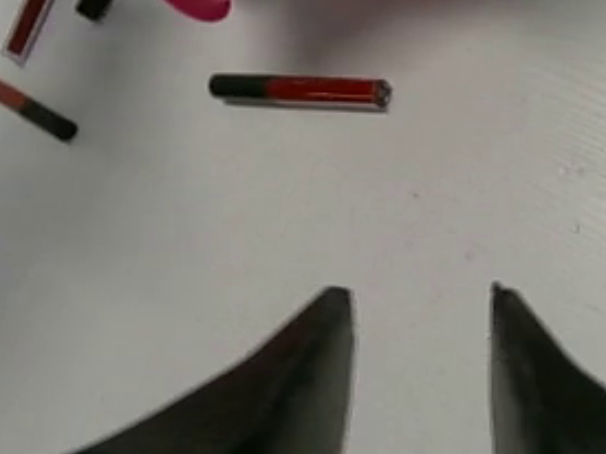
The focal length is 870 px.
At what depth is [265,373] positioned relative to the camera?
0.106 meters

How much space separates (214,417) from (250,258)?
339mm

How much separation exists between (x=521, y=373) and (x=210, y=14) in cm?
30.2

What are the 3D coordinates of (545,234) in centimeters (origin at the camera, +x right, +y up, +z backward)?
(9.7, -0.3, -33.6)

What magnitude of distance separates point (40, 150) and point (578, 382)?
0.493 metres

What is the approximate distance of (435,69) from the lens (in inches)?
15.16

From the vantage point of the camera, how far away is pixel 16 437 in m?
0.509

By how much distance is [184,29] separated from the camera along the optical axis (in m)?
0.494

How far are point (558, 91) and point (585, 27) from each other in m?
0.029

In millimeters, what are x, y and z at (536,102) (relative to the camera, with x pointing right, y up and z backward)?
(97, 52, -350)

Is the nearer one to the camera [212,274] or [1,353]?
[212,274]

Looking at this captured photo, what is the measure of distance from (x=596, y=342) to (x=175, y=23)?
302 mm

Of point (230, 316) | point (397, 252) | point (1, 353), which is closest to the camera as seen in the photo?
point (397, 252)

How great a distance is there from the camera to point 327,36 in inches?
16.85

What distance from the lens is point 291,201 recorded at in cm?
42.1

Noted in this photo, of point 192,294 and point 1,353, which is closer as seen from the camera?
point 192,294

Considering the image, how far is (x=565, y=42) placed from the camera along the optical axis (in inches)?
13.67

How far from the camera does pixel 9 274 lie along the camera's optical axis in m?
0.542

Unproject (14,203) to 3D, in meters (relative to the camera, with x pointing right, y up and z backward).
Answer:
(-0.169, 0.014, -0.554)

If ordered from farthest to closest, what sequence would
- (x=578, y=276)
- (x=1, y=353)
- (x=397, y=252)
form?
(x=1, y=353), (x=397, y=252), (x=578, y=276)

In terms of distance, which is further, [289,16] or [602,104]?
[289,16]

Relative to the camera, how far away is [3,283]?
0.544 meters

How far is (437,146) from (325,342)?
267 mm
